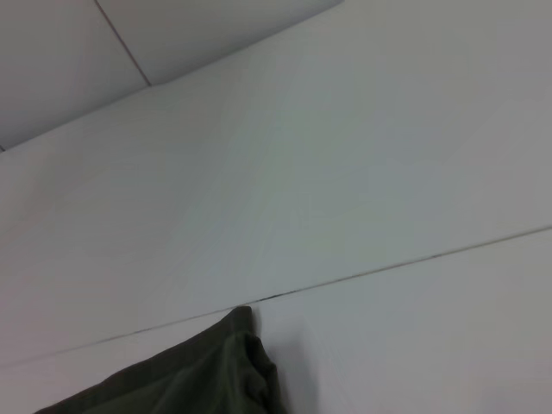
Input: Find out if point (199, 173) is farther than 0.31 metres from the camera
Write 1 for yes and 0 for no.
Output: 1
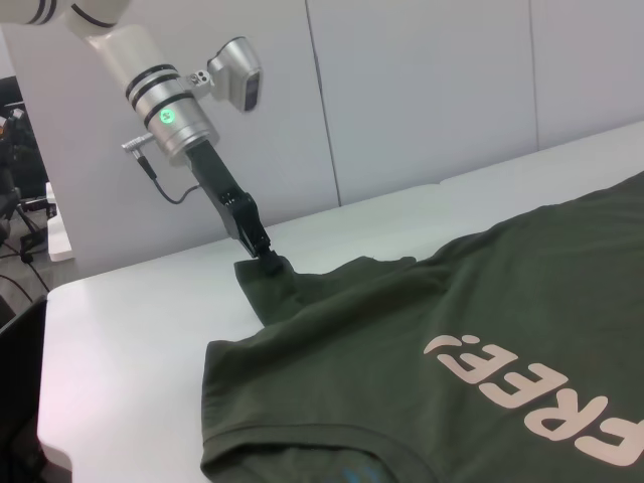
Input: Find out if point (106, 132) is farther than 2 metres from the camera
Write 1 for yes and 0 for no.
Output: 0
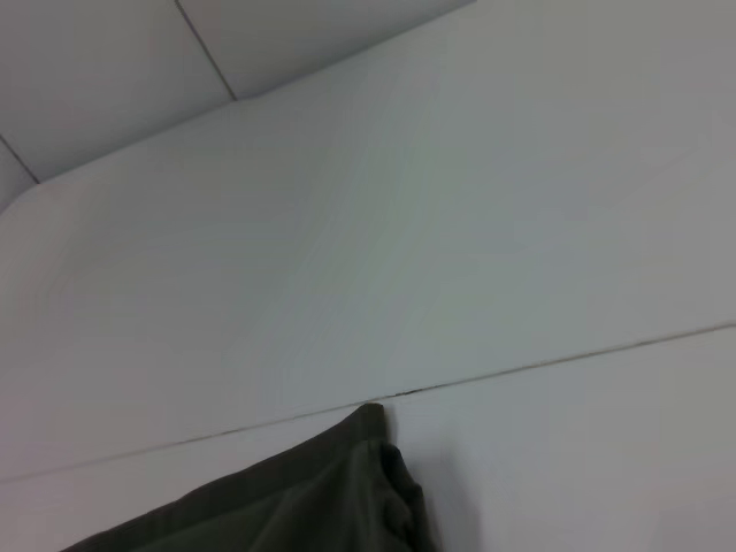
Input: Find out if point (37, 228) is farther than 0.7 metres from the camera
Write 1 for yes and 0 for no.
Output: 1
